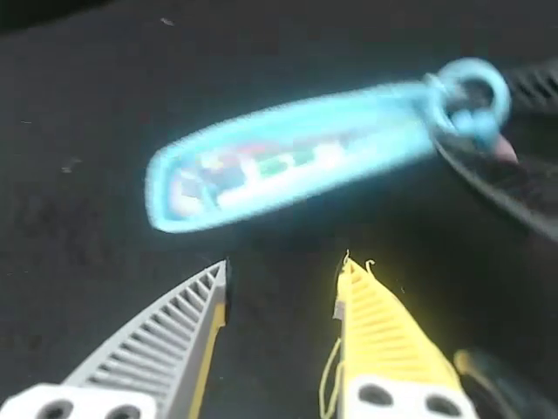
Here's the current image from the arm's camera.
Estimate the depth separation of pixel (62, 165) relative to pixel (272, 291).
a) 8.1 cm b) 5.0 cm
a)
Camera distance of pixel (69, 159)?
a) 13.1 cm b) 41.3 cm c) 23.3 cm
b)
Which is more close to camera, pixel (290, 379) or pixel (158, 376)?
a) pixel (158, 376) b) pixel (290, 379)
a)
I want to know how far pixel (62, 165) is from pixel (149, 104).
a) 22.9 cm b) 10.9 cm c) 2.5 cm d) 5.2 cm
b)
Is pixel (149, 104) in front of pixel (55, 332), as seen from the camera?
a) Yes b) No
b)
